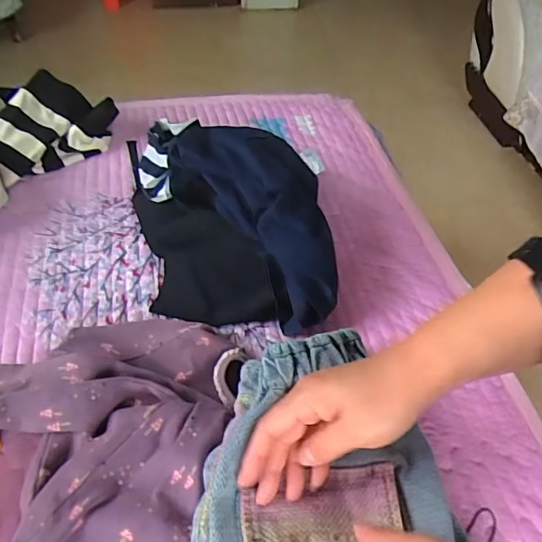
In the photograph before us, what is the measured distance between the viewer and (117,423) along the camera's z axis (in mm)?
409

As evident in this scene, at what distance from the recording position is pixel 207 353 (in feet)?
1.54

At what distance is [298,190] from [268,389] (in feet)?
0.65

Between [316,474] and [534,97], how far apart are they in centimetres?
139.0

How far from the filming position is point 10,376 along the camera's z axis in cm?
44.4

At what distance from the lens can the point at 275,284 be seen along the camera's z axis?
0.50m

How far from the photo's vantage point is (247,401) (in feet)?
1.35

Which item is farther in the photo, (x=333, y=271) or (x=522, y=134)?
(x=522, y=134)

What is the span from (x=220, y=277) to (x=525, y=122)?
1.30 metres

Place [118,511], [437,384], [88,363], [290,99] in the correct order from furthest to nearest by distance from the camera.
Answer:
[290,99] → [88,363] → [118,511] → [437,384]

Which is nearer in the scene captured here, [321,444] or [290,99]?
[321,444]

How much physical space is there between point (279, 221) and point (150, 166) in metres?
0.20

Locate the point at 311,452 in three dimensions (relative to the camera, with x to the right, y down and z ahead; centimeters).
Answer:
(2.8, 12.6, 35.3)

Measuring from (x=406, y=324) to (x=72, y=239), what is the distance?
0.39 metres

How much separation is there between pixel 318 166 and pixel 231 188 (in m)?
0.11

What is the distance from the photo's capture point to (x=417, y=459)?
0.39 m

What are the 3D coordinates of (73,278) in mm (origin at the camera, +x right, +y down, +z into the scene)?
(-212, 8, 548)

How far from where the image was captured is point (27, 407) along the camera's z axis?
0.41 meters

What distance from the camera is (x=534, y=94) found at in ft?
4.61

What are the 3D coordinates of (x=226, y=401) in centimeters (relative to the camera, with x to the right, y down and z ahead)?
(-3.9, 11.5, 44.9)

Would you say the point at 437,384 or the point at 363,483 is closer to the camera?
the point at 437,384

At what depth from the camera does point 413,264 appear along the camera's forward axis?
579 mm

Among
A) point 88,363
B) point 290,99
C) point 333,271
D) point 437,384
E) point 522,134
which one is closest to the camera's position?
point 437,384
